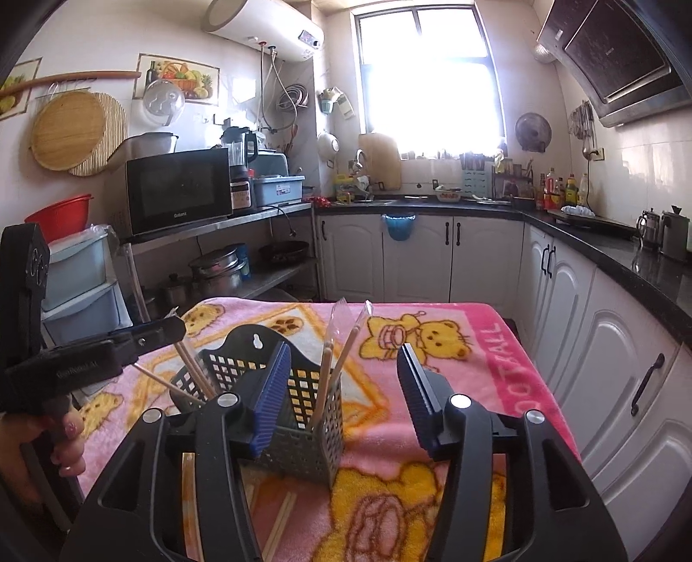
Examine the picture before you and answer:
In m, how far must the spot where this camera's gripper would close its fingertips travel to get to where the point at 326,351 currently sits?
0.04

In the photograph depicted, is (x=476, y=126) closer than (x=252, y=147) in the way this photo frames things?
No

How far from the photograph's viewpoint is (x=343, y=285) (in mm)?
1763

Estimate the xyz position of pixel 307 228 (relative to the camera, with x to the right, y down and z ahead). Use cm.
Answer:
(-23.0, -35.9, 168.1)

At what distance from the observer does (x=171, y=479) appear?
0.05 m

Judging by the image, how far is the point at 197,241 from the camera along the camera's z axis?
1269 mm

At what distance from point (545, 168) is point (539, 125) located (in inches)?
13.00

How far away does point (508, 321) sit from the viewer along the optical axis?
1.35 m

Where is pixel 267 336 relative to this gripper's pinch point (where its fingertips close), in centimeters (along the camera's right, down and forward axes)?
(-7.7, 1.5, 12.5)

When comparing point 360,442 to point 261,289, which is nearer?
point 360,442

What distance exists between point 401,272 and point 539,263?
80.7 cm

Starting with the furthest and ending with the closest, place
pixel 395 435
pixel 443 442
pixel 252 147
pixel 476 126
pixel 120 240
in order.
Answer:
pixel 476 126, pixel 252 147, pixel 120 240, pixel 395 435, pixel 443 442

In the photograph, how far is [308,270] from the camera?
176.0cm

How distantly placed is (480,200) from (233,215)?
146.0 cm

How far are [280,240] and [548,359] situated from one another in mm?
1724

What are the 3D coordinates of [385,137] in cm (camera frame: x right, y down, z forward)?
(32.6, -113.5, 182.0)

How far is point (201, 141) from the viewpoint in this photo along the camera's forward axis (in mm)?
1168

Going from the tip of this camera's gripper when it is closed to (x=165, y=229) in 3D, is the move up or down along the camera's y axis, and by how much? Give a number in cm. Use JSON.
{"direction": "up", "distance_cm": 22.7}

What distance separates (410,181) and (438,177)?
0.741 feet

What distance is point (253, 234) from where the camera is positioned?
5.502 feet

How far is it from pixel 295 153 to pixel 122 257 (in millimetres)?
1475

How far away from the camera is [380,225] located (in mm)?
1510

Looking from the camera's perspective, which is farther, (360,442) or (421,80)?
(421,80)

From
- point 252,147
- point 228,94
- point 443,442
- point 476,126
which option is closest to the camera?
point 443,442

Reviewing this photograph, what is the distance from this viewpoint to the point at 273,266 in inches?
60.18

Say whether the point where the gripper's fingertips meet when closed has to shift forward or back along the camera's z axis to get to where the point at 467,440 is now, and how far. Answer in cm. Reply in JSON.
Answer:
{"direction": "back", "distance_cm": 7.2}

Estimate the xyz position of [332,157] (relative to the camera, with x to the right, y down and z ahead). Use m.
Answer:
(-0.088, -1.004, 1.941)
